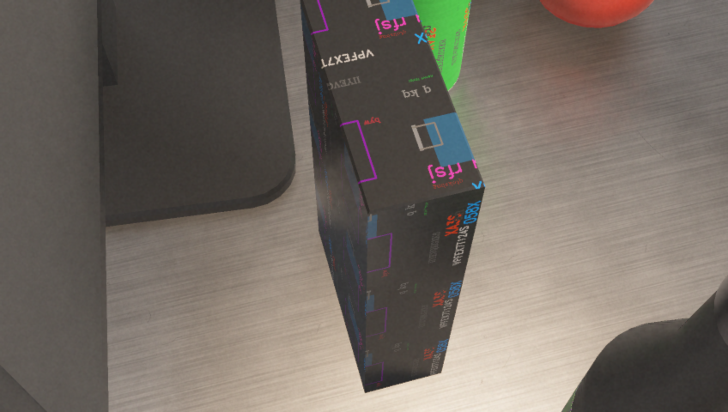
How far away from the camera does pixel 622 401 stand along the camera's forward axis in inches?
10.75

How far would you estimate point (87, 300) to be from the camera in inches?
12.87

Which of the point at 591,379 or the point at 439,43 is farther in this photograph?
the point at 439,43

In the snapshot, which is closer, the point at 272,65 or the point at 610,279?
the point at 610,279

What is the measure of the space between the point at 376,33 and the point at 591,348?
210mm

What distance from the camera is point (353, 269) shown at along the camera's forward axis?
357 mm

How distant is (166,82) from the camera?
1.668 feet

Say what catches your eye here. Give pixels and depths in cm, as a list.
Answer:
- box (388, 184): 28.6 cm

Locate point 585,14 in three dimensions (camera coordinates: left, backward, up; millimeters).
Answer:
(-120, -505, 104)

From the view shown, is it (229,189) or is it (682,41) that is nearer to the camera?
(229,189)

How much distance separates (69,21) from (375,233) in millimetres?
155

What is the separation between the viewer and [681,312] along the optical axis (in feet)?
1.494

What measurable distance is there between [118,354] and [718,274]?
297 millimetres

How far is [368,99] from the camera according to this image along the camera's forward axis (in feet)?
0.988

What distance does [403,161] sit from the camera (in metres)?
0.290

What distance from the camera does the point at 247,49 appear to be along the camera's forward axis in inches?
20.46

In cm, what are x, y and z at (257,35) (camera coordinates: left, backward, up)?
(6.0, -52.5, 9.6)

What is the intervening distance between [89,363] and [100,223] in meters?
0.070
